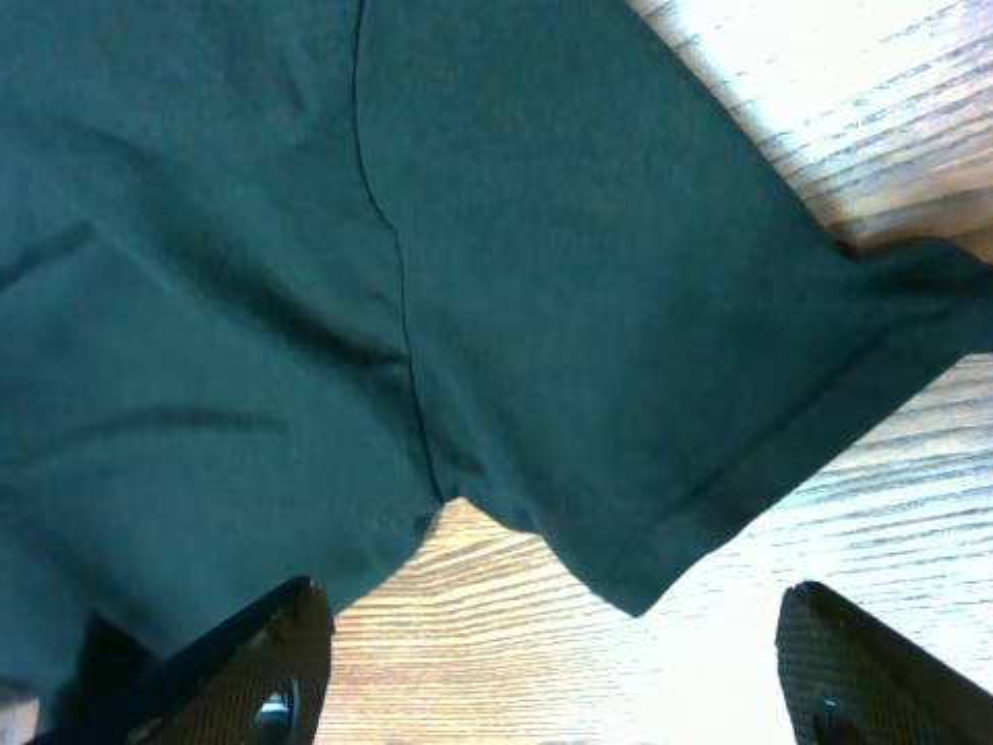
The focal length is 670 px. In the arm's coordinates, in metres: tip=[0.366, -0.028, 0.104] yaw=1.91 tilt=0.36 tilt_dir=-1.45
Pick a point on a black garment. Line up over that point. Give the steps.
Black garment: pixel (358, 261)
Going straight down, the gripper lands at: (684, 372)
Error right in the picture ≈ -0.103 m
Error up in the picture ≈ 0.025 m
Picture right, in the arm's axes = (cos(yaw), sin(yaw)) = (cos(1.91), sin(1.91)) = (-0.333, 0.943)
Picture up, in the arm's axes = (-sin(yaw), cos(yaw)) = (-0.943, -0.333)
Move = error right * picture right + error up * picture up = -0.103 * (-0.333, 0.943) + 0.025 * (-0.943, -0.333) = (0.011, -0.105) m
New position = tip + move = (0.366, -0.028) + (0.011, -0.105) = (0.377, -0.133) m
Length of the move = sqrt(0.011^2 + (-0.105)^2) = 0.106 m
Lined up before moving (within 0.02 m)? 0.106 >= 0.02, so no
